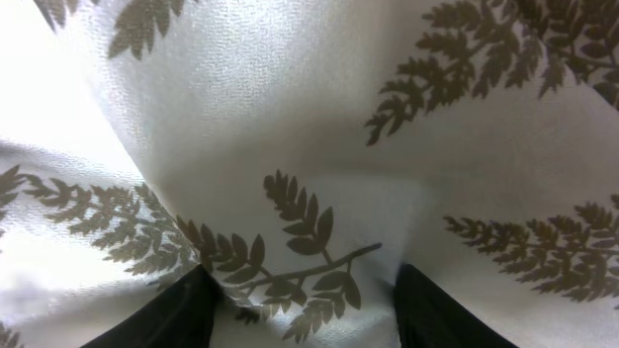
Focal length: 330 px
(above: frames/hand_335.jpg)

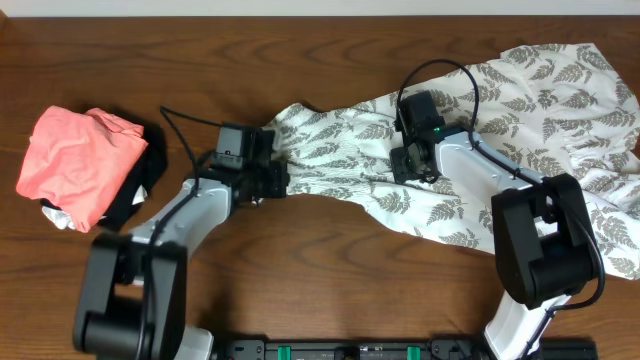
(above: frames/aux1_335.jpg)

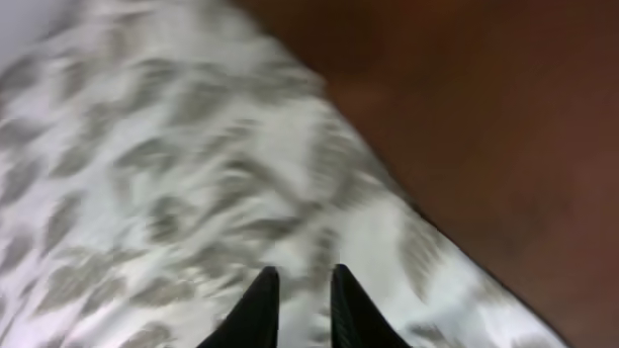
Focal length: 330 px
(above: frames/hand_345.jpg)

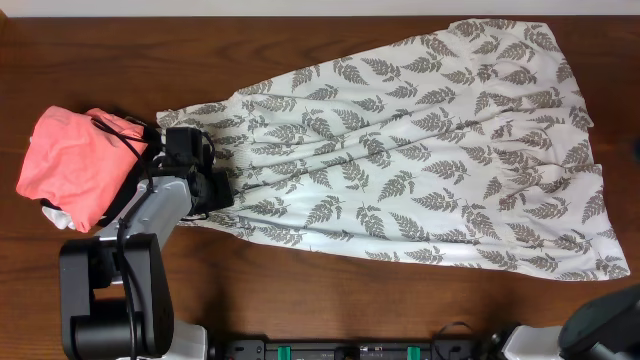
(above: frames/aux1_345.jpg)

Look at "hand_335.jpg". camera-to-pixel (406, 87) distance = 8 cm
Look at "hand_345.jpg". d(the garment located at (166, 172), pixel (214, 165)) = 6 cm
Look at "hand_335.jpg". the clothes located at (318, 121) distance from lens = 8 cm
